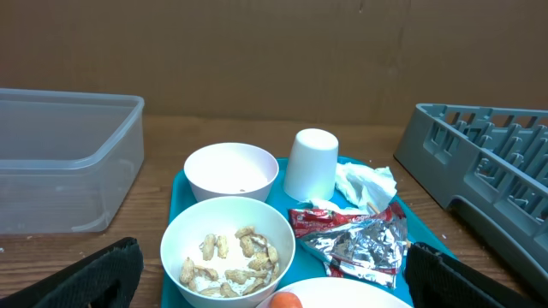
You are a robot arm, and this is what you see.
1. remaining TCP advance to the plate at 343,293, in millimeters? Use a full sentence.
In the gripper's forward direction, the gap from the tips to the plate at 343,293 measures 96 mm.
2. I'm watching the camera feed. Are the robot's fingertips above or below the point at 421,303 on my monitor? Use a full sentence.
The robot's fingertips appear above the point at 421,303 in the picture.
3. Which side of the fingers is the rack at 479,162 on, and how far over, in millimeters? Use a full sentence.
With respect to the gripper tips, the lateral displacement of the rack at 479,162 is 267 mm to the right.
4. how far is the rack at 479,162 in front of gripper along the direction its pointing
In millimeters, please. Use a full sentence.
Counting only the direction the gripper points, the rack at 479,162 is ahead of the jaw tips by 248 mm.
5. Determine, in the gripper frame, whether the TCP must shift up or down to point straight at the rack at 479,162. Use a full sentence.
In the gripper's frame, pointing straight at the rack at 479,162 requires the gripper to move down.
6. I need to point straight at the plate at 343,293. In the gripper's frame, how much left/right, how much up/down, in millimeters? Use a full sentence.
The sideways and vertical offset from the gripper's axis to the plate at 343,293 is 62 mm to the right and 147 mm down.
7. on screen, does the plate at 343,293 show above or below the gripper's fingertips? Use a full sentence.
In the shot, the plate at 343,293 is below the gripper's fingertips.
